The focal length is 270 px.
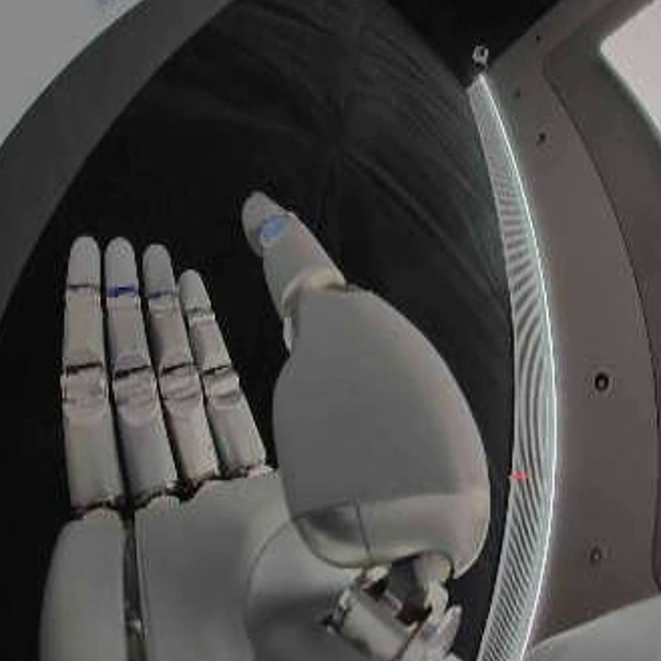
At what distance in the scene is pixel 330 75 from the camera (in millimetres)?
1005

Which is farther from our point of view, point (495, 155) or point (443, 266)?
point (495, 155)

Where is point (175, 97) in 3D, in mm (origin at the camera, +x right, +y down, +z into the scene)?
(-440, -573, 593)

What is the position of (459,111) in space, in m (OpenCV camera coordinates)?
(1.175, -1.451, 1.917)

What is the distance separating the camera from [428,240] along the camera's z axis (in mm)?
1124

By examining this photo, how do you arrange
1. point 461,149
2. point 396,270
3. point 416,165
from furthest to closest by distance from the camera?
point 461,149 > point 416,165 > point 396,270

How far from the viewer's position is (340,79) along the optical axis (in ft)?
3.400

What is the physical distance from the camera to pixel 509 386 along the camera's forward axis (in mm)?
1362

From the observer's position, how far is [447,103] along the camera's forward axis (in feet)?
5.843

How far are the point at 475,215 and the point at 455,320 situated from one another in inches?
28.79

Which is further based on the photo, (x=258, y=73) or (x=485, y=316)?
(x=485, y=316)

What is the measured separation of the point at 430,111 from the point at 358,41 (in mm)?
594

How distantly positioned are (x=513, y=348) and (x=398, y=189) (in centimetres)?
106.5

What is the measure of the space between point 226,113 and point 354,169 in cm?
48.8

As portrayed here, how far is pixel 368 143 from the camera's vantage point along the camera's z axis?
1029mm

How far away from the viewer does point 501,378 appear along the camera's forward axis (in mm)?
1313

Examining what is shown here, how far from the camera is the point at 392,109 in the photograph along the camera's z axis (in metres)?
1.226

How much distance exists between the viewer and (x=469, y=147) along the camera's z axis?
1786mm

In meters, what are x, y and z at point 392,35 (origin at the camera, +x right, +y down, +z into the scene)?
(0.588, -1.790, 1.591)

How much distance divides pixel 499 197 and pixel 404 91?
3.376 feet

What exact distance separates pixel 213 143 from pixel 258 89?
292 millimetres

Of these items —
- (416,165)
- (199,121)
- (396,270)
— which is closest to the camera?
(199,121)

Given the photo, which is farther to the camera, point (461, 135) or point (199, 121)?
point (461, 135)
